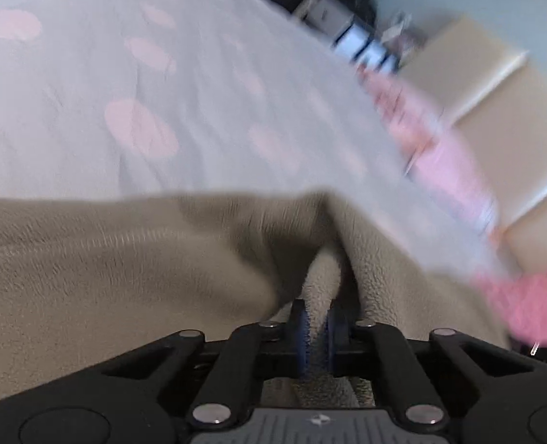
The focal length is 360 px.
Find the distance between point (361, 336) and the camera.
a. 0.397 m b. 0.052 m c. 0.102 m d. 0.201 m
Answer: c
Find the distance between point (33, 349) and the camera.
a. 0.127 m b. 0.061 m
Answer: a
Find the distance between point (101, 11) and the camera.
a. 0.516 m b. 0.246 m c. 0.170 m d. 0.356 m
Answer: d
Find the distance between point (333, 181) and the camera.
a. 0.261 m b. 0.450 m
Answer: b
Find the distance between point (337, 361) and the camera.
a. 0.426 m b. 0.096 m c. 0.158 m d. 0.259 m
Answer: b
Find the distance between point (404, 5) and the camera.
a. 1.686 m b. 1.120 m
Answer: a
